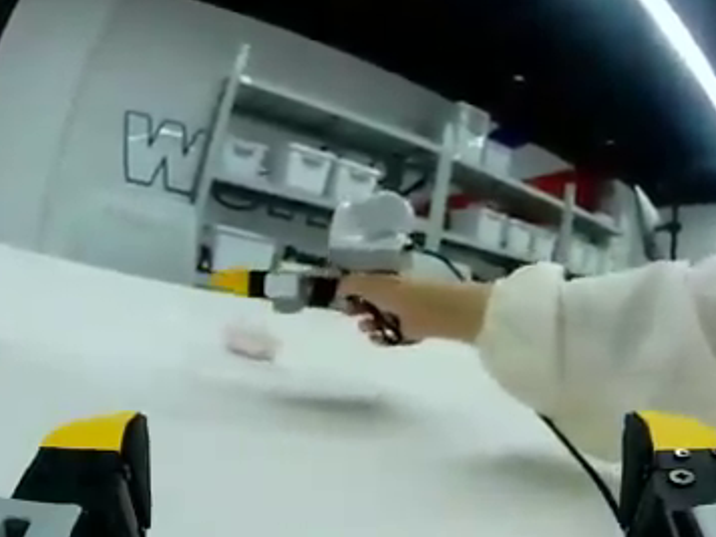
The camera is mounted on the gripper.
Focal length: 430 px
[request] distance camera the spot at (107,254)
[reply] 1.334 m.
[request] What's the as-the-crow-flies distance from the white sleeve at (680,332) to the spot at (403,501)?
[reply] 0.210 m.
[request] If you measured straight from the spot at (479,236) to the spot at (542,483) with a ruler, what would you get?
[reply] 3.266 m.
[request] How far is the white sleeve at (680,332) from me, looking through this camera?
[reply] 0.225 m.
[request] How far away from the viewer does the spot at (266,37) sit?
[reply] 3.068 m.
